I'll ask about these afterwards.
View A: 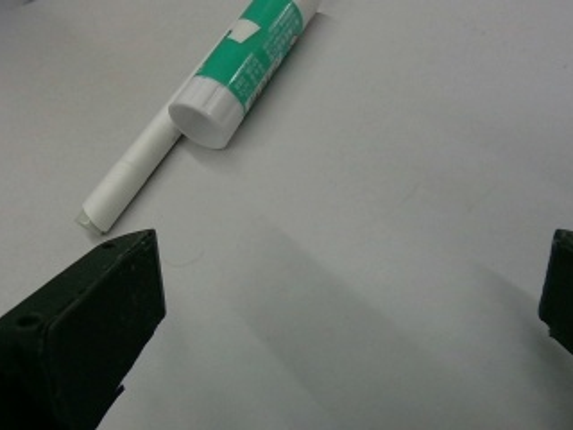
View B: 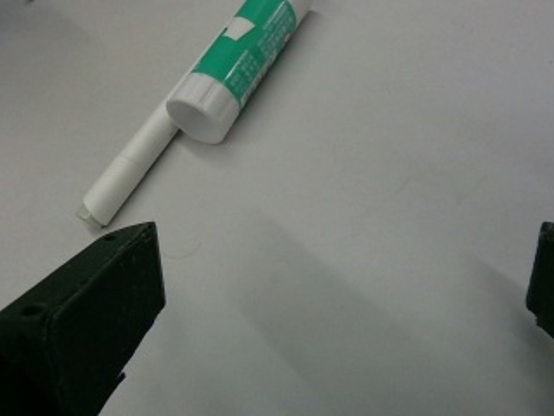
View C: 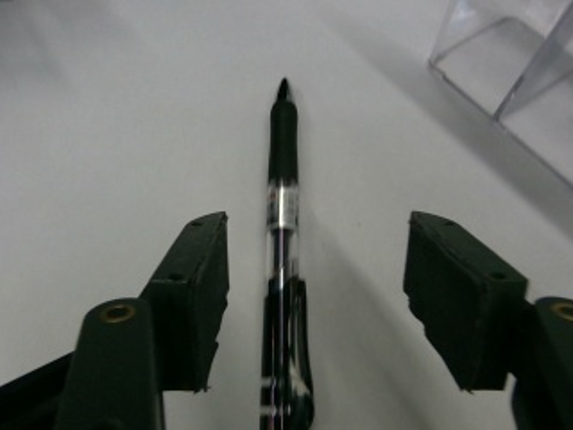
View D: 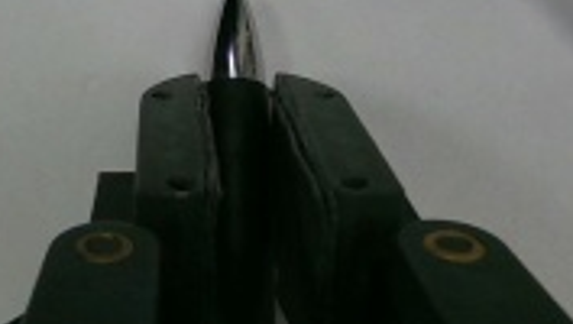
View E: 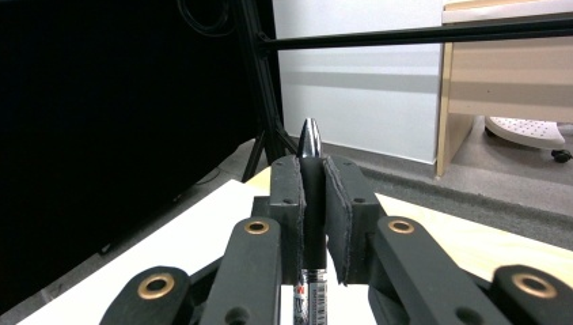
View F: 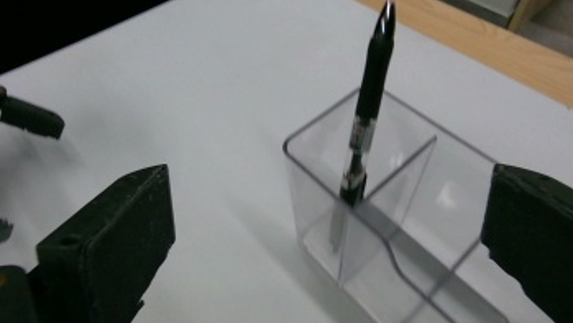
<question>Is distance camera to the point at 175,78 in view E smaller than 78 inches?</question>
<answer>Yep</answer>
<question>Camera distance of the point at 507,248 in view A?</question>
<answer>4.4 inches</answer>
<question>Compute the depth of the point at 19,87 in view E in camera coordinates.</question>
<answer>35.3 inches</answer>
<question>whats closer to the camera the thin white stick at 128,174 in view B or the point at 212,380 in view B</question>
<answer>The point at 212,380 in view B</answer>
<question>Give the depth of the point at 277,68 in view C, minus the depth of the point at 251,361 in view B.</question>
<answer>2.9 inches</answer>
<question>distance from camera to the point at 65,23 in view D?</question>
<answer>4.6 inches</answer>
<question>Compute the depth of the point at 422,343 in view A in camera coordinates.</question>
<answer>4.1 inches</answer>
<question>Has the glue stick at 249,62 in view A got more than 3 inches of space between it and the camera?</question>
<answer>Yep</answer>
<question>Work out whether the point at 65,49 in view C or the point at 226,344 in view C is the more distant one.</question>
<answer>The point at 65,49 in view C</answer>
